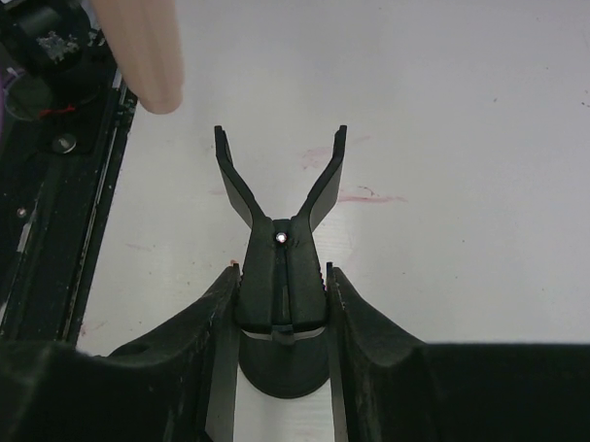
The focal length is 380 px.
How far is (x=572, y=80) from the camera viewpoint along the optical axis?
1.823 ft

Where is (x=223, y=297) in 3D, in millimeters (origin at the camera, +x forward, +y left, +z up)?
(111, 21, -22)

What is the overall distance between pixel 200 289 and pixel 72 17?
33.1 centimetres

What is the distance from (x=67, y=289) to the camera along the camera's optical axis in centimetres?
42.7

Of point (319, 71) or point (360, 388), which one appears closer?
point (360, 388)

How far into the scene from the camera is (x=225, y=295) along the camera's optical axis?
0.11m

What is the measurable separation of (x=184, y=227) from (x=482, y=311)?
14.04 inches

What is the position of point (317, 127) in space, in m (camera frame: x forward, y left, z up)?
(0.516, -0.030, 0.125)

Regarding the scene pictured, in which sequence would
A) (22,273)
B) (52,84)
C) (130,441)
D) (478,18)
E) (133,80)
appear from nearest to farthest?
(130,441) < (133,80) < (22,273) < (52,84) < (478,18)

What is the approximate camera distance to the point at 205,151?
49.9cm

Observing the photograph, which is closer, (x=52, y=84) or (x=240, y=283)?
(x=240, y=283)

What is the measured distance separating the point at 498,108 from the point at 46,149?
612 millimetres

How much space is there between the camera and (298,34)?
58.3 centimetres

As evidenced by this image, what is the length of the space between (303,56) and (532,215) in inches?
15.01

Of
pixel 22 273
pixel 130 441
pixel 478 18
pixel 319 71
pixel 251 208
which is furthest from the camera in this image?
pixel 478 18

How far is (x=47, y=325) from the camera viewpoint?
1.347 ft

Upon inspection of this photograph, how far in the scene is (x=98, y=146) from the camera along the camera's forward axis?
501mm

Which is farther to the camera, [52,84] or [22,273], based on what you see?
[52,84]

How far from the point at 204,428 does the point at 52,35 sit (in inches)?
18.95

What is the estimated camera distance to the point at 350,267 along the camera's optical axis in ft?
1.44

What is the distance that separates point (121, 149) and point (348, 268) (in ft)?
1.09

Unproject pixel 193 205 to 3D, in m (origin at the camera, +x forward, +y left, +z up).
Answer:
(0.468, 0.123, 0.019)

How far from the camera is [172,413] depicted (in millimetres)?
64
